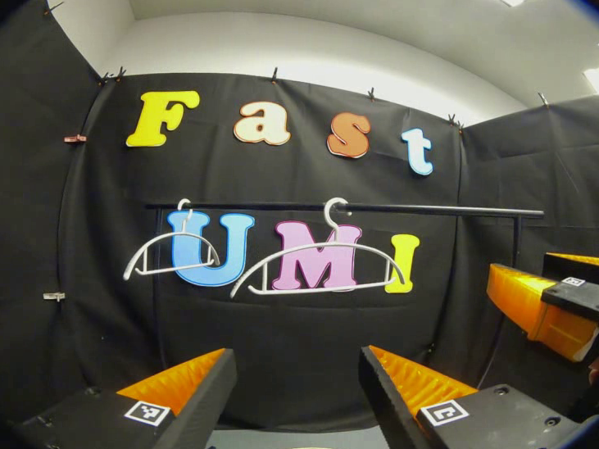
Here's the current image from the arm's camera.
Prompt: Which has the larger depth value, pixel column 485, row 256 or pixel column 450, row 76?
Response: Pixel column 450, row 76.

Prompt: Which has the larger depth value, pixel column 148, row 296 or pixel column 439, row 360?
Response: Pixel column 439, row 360.

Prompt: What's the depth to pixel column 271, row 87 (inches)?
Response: 40.8 inches.

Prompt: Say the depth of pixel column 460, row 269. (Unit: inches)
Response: 41.3 inches.

